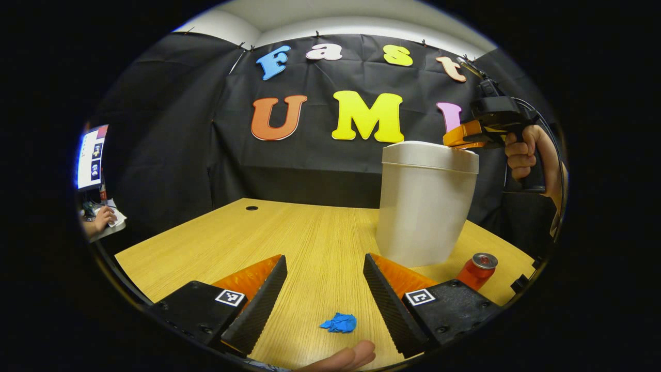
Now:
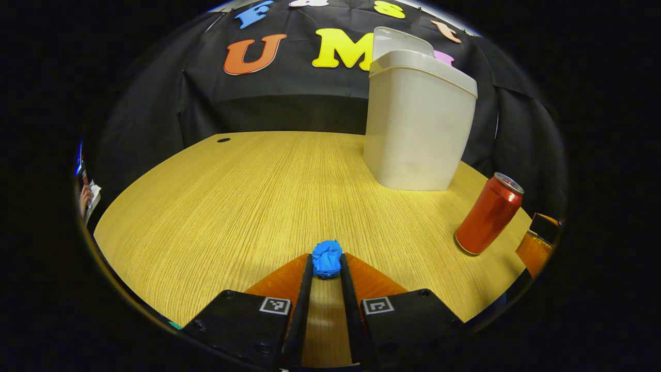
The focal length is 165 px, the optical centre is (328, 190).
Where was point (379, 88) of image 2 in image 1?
[390, 177]
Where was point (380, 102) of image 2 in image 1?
[390, 193]
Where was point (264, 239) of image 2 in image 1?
[294, 306]
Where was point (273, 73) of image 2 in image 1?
[297, 142]
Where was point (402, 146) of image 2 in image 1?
[407, 233]
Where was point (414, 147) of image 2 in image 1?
[417, 232]
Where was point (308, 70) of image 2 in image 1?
[328, 142]
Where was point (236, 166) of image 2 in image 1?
[266, 239]
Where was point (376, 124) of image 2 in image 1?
[387, 209]
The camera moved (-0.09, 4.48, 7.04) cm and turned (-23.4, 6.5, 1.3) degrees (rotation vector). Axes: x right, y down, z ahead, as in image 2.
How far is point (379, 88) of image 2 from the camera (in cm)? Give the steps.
In image 1: (390, 177)
Lens distortion: too large to triangulate
Depth ≈ 22.6 cm
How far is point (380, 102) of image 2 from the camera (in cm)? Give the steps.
In image 1: (390, 193)
Lens distortion: too large to triangulate
Depth ≈ 23.5 cm
